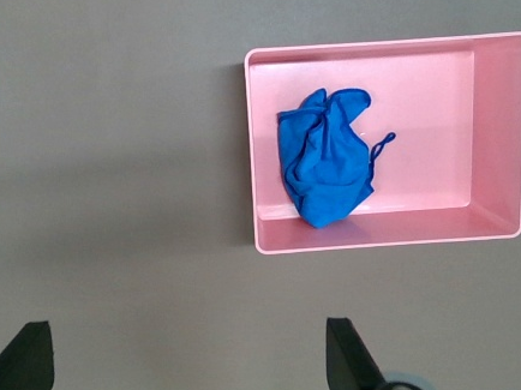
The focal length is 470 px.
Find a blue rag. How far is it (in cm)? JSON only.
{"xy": [327, 169], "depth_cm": 60.0}
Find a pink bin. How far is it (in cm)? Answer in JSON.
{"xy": [499, 127], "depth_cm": 56.5}
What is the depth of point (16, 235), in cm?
65.2
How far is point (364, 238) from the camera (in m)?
0.57
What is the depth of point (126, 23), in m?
0.60
